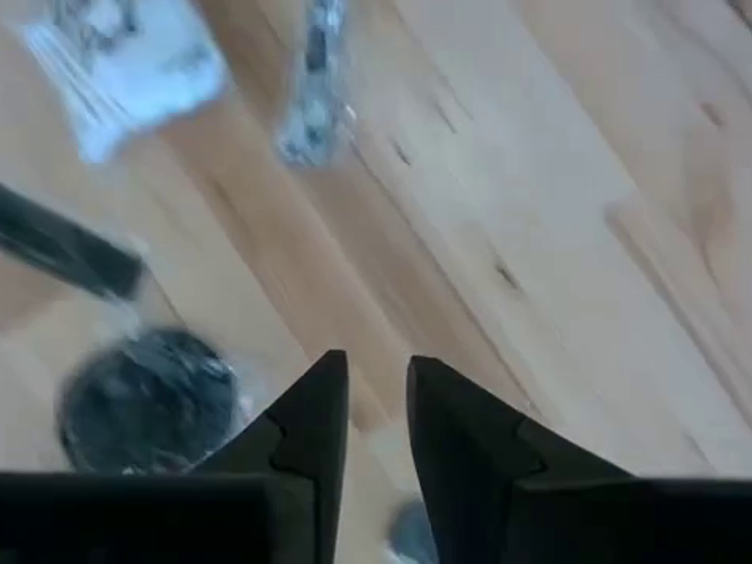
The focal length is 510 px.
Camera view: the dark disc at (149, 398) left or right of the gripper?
Left, that's it.
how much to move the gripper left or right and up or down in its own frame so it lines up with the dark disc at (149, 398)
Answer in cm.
It's 10.2 centimetres to the left and 8.8 centimetres down.
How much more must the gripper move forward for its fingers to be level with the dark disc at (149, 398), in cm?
12.3 centimetres ahead.
